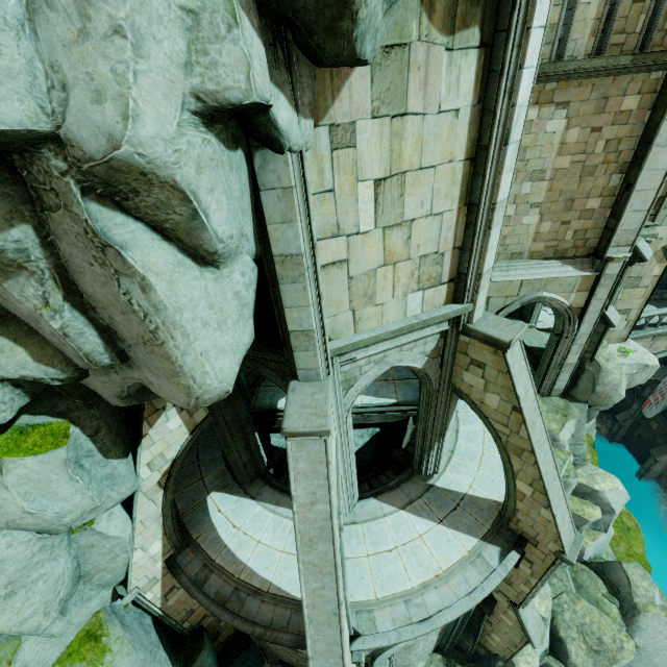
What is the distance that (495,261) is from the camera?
1062 cm

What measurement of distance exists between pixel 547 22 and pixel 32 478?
14.0m

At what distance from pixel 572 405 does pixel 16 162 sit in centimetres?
1716

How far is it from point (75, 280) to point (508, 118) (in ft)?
22.1

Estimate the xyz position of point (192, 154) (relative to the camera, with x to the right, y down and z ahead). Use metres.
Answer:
(-1.38, -1.74, 3.25)

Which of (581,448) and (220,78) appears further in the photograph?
(581,448)

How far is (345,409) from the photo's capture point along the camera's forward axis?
822cm

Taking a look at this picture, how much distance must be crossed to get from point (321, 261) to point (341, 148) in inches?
69.2

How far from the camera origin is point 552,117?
878 centimetres

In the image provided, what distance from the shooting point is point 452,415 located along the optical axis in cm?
1010

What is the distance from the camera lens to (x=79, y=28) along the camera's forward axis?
8.15 feet

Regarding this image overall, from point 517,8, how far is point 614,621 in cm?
2481

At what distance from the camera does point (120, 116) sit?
2.75 metres

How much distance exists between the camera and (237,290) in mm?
4855

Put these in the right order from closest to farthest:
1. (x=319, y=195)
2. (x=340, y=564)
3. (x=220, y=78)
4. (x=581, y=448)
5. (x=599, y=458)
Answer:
(x=220, y=78) < (x=319, y=195) < (x=340, y=564) < (x=581, y=448) < (x=599, y=458)

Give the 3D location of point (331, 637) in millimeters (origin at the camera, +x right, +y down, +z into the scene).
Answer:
(-32, 6177, 6781)

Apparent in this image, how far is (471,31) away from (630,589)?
24.7 meters

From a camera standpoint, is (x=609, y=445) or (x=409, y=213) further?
(x=609, y=445)

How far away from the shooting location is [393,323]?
7121 mm

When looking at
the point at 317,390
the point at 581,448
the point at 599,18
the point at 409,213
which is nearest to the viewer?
the point at 409,213

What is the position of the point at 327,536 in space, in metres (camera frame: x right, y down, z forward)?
(-0.11, 3.88, 6.39)

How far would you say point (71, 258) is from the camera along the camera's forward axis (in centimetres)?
380

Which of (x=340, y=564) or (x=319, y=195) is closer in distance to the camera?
(x=319, y=195)
